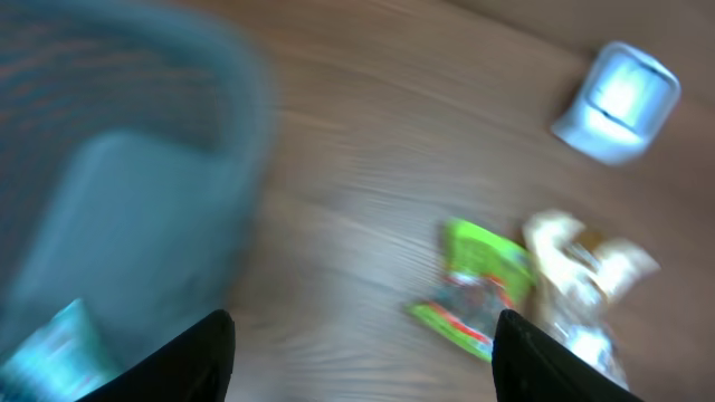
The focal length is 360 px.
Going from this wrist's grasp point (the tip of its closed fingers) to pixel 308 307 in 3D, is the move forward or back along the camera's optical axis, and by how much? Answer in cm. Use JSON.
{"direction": "forward", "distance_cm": 38.0}

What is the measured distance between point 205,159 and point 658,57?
2.363 feet

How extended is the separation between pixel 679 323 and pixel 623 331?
9.0 cm

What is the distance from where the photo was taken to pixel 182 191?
1.570ft

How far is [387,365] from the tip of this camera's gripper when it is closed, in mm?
420

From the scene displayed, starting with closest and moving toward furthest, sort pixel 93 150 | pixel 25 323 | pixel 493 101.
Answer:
pixel 25 323 → pixel 93 150 → pixel 493 101

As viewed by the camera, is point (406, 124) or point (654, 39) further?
point (654, 39)

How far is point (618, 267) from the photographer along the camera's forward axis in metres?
0.494

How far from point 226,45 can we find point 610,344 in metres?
0.677

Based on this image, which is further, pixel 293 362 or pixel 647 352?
pixel 647 352

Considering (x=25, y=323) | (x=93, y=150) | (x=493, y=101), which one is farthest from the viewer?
(x=493, y=101)

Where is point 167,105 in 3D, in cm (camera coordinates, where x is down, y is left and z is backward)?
(-13.4, 26.7, -50.1)

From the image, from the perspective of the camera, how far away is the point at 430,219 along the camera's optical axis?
1.680 feet

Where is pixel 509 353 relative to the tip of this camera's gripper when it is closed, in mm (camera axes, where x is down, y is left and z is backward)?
(-1, -34, 17)

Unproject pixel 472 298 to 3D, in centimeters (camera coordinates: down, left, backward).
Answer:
(12.3, -14.4, -45.9)

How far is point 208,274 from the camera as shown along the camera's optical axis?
46.2cm

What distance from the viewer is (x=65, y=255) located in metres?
0.448

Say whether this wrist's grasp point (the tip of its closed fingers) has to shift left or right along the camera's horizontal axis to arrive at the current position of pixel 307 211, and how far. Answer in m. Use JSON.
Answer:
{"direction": "left", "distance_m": 0.069}

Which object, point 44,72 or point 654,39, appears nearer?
point 44,72

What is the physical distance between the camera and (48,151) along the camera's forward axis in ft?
1.548

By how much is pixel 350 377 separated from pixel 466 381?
0.509ft

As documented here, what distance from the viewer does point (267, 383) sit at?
17.88 inches

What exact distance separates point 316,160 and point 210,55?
0.717 ft

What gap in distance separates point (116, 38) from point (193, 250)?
0.327 m

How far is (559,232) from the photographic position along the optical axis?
49.8 centimetres

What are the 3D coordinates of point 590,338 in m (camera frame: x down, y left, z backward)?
(0.177, -0.300, -0.465)

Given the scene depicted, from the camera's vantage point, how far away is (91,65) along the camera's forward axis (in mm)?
500
